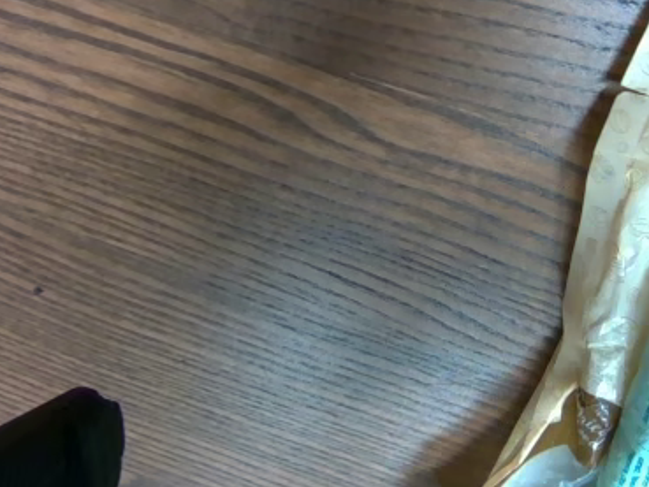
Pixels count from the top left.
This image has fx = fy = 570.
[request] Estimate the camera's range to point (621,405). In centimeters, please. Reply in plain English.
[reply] 13.8 cm or so.
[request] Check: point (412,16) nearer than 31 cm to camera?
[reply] Yes.
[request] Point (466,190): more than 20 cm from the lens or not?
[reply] No.
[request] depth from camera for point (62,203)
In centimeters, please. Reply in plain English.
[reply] 18.4 cm, roughly.
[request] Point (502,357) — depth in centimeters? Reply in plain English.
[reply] It's about 17.0 cm away.
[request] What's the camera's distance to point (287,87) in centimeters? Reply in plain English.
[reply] About 15.4 cm from the camera.
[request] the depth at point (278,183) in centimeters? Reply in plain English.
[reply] Roughly 16.5 cm.
